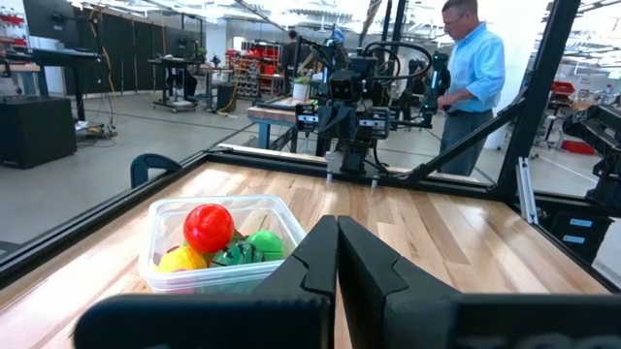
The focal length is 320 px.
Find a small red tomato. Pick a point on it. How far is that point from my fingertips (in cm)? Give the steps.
Where the fingertips would meet: pixel (342, 232), depth ≈ 11.0 cm
Small red tomato: pixel (210, 224), depth ≈ 33.2 cm
Forward = object depth - fingertip depth = 33.2 - 11.0 = 22.2 cm
Right of the fingertips ≈ -11.9 cm
Down from the fingertips ≈ 3.1 cm
Distance = √(forward² + right² + down²) = √(22.2² + (-11.9)² + 3.1²) = 25.4 cm
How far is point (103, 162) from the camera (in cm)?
301.7
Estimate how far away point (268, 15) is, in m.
4.35
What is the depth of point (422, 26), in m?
3.73
